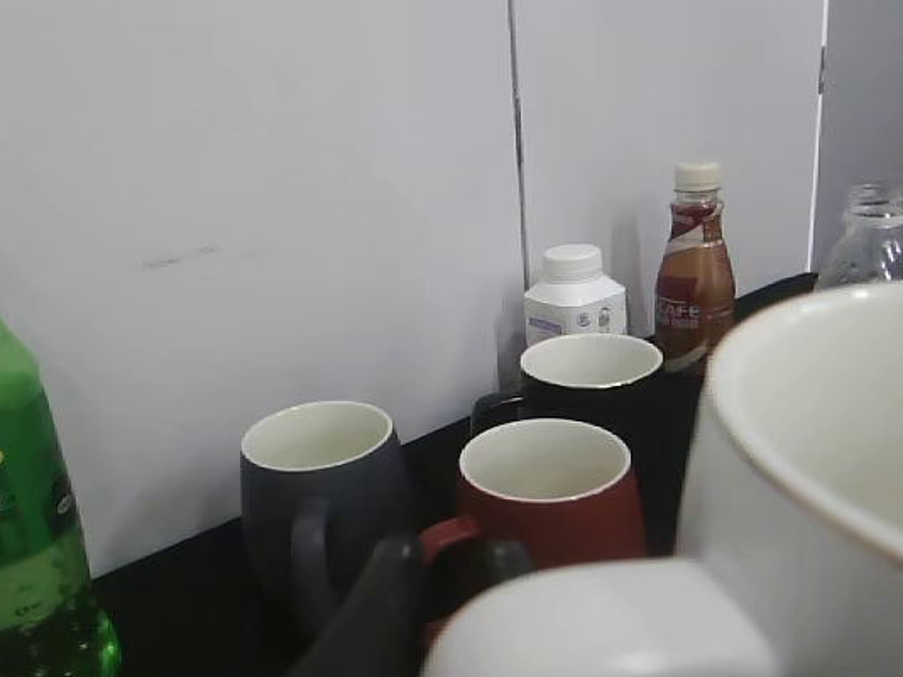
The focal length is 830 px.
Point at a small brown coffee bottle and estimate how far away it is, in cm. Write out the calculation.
Location: (694, 288)
Opposite edges: (691, 375), (702, 163)
Size in pixels = sqrt((702 - 691)^2 + (375 - 163)^2) = 212 px
Actual size: about 15.8 cm
Distance from the camera = focal length * actual size / size in pixels = 830 * 15.8 / 212 = 61.9 cm
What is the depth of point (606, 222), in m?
0.683
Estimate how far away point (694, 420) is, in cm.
57.8
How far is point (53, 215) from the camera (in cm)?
41.7
